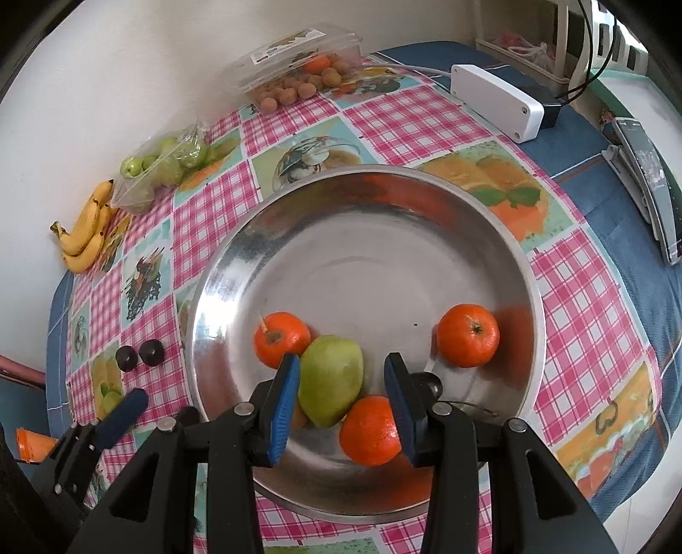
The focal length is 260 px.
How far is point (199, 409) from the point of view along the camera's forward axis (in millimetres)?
146

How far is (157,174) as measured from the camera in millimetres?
268

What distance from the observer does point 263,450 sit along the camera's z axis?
0.209ft

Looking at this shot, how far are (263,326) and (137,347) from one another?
0.201 m

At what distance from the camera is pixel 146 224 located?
11.39 inches

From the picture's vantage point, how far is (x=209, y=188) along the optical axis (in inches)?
10.57

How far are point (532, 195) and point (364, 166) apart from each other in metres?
0.143

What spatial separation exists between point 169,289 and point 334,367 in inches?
8.19

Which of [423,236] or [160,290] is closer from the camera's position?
[423,236]

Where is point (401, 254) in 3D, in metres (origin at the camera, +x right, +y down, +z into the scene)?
(0.043, -0.027, 0.177)

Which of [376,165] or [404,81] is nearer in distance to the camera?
[376,165]

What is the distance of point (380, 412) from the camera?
120 mm

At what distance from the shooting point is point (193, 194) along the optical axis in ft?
0.905

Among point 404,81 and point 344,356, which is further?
point 404,81

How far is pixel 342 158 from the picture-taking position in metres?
0.226

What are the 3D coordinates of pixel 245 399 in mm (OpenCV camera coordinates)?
(-68, 77, 169)

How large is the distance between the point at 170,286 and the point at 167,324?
0.138 ft
